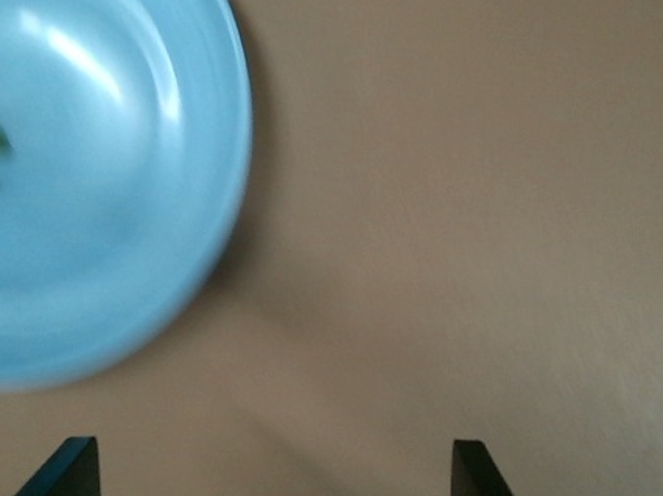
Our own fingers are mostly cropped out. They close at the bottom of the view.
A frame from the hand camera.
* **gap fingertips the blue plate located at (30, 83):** 0.175 m
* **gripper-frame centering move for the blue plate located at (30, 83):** 0.100 m to the left, 0.119 m up
